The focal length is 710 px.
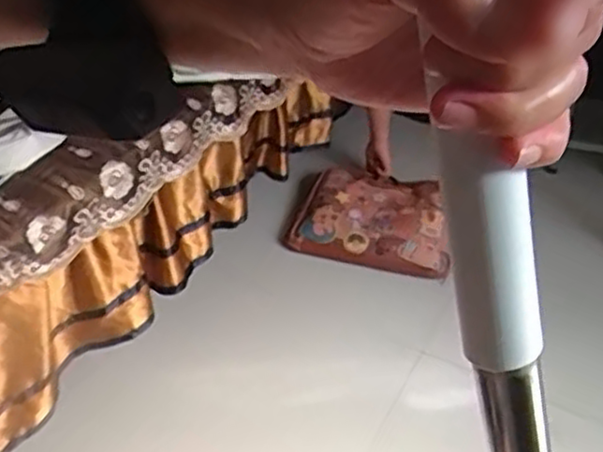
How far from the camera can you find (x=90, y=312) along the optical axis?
49.06 inches

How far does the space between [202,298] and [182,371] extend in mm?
187

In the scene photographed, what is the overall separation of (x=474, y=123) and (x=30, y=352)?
42.61 inches

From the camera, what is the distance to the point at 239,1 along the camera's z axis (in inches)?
9.39

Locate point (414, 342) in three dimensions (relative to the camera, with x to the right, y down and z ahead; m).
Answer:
(0.240, 0.249, 1.482)

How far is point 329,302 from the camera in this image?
1.617 m

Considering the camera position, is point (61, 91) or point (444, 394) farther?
point (444, 394)

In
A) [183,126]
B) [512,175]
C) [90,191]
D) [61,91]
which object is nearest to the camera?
[512,175]

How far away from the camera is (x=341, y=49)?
22.1 cm

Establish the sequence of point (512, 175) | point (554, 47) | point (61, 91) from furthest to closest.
point (61, 91), point (512, 175), point (554, 47)

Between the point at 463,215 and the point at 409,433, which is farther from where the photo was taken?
the point at 409,433

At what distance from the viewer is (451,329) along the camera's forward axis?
1.463 meters

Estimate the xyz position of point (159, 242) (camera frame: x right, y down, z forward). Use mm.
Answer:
(-256, 31, 1322)

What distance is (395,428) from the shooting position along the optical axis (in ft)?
4.446

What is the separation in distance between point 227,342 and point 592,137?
111.3 centimetres

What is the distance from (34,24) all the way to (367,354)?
1290 millimetres

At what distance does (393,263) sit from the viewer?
165.3 centimetres

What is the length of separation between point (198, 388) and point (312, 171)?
2.311 feet

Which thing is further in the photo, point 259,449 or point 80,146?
point 259,449

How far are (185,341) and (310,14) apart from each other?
4.481ft

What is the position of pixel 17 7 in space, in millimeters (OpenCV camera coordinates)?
(-106, -82, 278)

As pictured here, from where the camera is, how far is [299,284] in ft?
5.427

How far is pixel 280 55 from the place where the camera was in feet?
0.812
